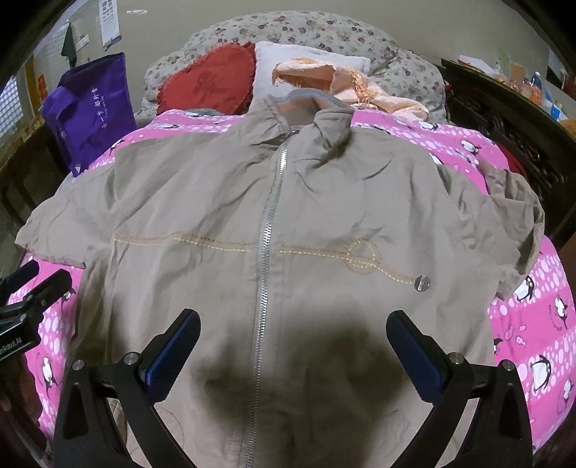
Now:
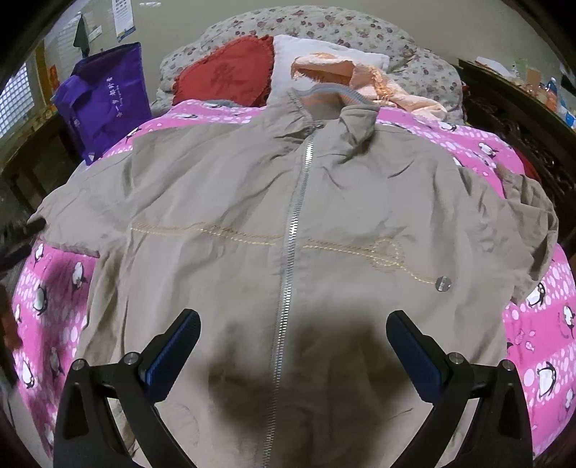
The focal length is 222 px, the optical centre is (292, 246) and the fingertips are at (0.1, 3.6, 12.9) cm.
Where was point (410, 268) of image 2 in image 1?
[388, 269]
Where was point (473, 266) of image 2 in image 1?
[454, 264]
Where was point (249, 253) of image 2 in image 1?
[225, 261]
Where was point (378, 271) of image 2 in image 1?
[354, 273]
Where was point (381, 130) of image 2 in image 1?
[357, 132]
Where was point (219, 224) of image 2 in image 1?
[195, 233]
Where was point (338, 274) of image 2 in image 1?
[314, 278]
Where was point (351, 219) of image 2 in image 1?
[325, 223]
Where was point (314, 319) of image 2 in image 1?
[291, 323]
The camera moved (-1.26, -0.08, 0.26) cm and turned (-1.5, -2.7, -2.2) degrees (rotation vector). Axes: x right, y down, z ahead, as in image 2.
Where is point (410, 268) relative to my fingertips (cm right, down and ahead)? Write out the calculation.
In image 1: (388, 269)
Lens distortion: too large to triangulate
Depth by eye: about 17.8 cm
Right of the camera: about 10.7 cm
Down from the camera: about 2.0 cm
From the fingertips = (right, down, depth) - fingertips = (10.7, 2.0, 17.8) - (0.1, 3.6, 12.9) = (10.6, -1.6, 4.9) cm
Between the fingers? no
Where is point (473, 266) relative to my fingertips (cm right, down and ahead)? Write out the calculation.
In image 1: (454, 264)
Lens distortion: too large to triangulate
Depth by eye: about 15.5 cm
Right of the camera: about 17.0 cm
Down from the camera: about 1.9 cm
From the fingertips = (right, down, depth) - fingertips = (17.0, 1.9, 15.5) - (0.1, 3.6, 12.9) = (16.9, -1.7, 2.6) cm
Between the fingers? no
